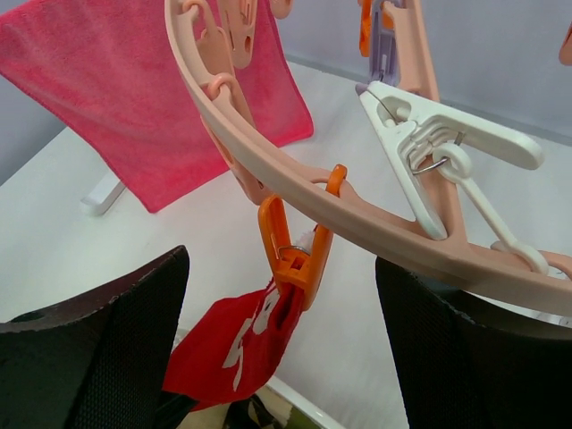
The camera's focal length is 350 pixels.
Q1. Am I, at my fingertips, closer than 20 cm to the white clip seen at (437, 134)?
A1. yes

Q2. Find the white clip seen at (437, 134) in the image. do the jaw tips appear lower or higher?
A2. lower

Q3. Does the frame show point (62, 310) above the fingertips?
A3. no

